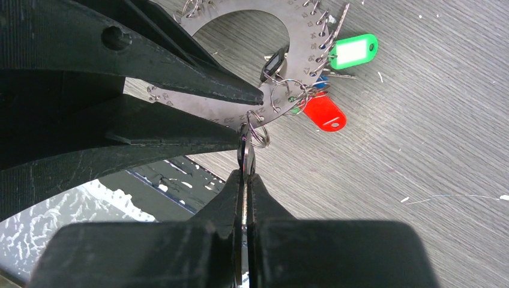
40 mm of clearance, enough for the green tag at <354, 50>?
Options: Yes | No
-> Yes
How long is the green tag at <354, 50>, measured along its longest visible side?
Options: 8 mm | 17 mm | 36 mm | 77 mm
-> 36 mm
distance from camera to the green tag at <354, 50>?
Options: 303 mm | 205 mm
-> 205 mm
